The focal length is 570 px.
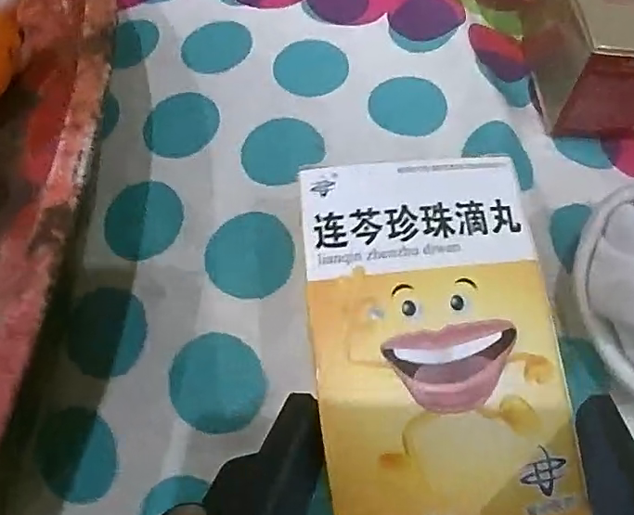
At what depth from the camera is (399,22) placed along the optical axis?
0.604ft

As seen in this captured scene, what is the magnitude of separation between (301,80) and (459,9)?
60 mm

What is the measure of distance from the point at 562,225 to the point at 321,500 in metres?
0.101

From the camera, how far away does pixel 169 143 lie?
0.551ft

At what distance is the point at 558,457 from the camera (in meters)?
0.102

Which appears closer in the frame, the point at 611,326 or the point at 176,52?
the point at 611,326

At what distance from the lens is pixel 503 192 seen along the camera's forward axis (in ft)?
0.405

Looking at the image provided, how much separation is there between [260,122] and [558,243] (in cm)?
9.5

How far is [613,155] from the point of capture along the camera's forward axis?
0.162 metres

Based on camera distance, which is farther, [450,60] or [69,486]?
[450,60]

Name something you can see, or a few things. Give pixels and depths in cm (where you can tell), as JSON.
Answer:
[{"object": "red tray", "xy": [83, 23]}, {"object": "yellow medicine box", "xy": [431, 339], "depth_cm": 11.2}, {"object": "dotted tablecloth", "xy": [231, 79], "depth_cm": 17.7}]

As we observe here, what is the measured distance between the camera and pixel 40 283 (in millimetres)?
108

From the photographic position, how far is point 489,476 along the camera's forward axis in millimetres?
102

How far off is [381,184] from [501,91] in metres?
0.071

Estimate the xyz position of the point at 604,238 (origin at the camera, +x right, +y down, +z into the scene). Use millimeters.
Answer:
(65, -4, 119)

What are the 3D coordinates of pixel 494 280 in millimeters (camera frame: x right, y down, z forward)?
(37, 5, 116)

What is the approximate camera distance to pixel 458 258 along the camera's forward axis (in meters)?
0.118
